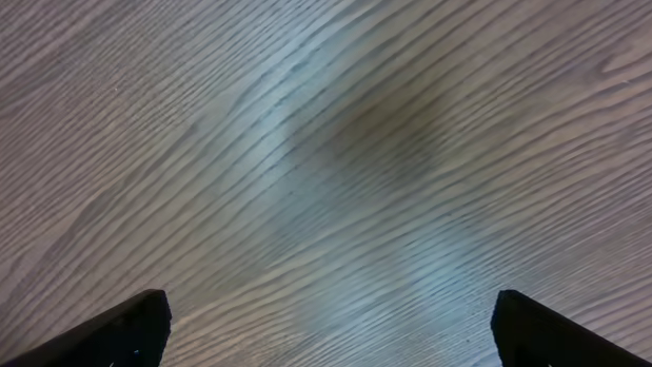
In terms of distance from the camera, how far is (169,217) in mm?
263

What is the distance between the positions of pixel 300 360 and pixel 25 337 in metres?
0.248

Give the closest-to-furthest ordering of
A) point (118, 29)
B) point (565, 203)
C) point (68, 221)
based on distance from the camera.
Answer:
1. point (118, 29)
2. point (565, 203)
3. point (68, 221)

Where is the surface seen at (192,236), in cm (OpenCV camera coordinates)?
(-10.5, 4.2, 26.7)

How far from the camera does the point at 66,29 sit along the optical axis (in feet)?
0.742

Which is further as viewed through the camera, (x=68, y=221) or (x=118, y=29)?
(x=68, y=221)

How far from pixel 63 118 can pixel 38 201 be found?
0.241 ft

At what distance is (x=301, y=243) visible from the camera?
26.4 cm

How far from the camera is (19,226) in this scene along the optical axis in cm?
27.1

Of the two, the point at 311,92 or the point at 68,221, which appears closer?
the point at 311,92

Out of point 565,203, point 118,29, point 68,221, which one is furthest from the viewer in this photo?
point 68,221

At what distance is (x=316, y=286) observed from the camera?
27.4 centimetres

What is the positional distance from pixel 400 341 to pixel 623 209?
0.194 metres

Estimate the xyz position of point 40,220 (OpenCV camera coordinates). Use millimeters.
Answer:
(-227, 30, 269)

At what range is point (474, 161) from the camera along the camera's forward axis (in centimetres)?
24.0

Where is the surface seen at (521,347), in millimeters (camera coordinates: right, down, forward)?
(47, 39, 81)

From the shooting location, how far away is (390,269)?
0.876 feet

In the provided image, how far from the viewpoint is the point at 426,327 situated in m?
0.281

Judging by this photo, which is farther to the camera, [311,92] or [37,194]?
[37,194]

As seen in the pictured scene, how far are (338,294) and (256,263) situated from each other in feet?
0.232

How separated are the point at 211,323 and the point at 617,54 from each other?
0.355 meters

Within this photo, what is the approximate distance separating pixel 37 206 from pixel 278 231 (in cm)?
19.1

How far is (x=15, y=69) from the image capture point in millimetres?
236
